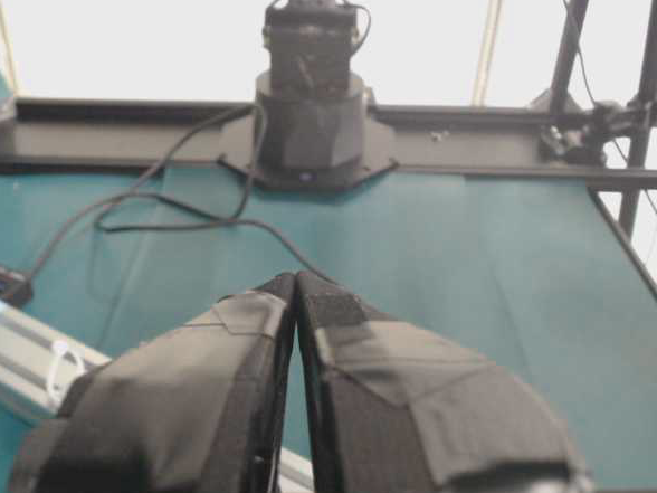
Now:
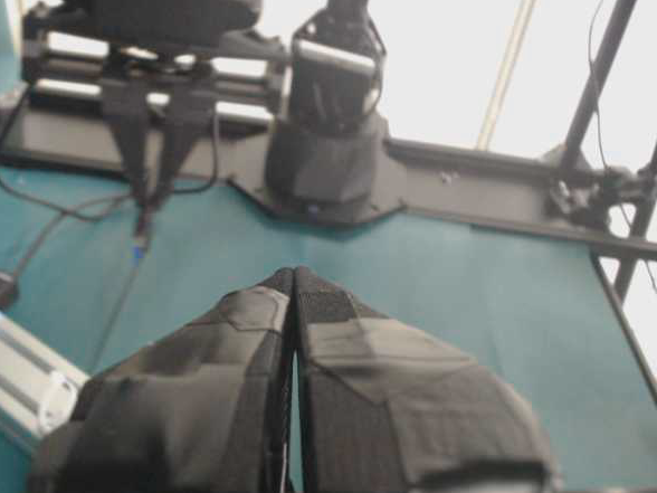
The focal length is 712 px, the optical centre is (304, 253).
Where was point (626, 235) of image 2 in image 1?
[623, 166]
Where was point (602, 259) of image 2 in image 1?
[601, 193]
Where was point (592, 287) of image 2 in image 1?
[594, 221]
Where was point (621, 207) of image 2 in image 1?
[615, 141]
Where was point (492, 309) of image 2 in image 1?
[493, 250]
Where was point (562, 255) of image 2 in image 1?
[560, 193]
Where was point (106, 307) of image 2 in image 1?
[109, 291]
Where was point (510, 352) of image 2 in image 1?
[515, 288]
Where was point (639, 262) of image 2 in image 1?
[641, 192]
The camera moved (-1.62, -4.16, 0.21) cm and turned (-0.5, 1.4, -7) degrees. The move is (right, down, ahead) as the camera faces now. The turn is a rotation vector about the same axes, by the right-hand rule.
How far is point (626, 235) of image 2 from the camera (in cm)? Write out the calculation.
Match in image 1: (623, 166)
Lens distortion: small
With the camera's turn undone = (623, 166) rotated by (0.5, -1.4, 7) degrees = (611, 199)
Disparity in y = 199 − 235 = -36 px
Pixels from centre = 199 − 253 = -54 px
Depth = (focal length × move down − pixels from centre × move ahead) ÷ disparity = (712 × (-4.16) − (-54) × 0.21) ÷ (-36) = (-2961.92 − (-11.34)) ÷ (-36) = -2950.58 ÷ (-36) = 82.0 cm
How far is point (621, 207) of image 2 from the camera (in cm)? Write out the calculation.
Match in image 1: (615, 141)
Lens distortion: small
With the camera's turn undone = (615, 141) rotated by (0.5, -1.4, 7) degrees = (606, 173)
Disparity in y = 173 − 207 = -34 px
Pixels from centre = 173 − 253 = -80 px
Depth = (focal length × move down − pixels from centre × move ahead) ÷ disparity = (712 × (-4.16) − (-80) × 0.21) ÷ (-34) = (-2961.92 − (-16.8)) ÷ (-34) = -2945.12 ÷ (-34) = 86.6 cm
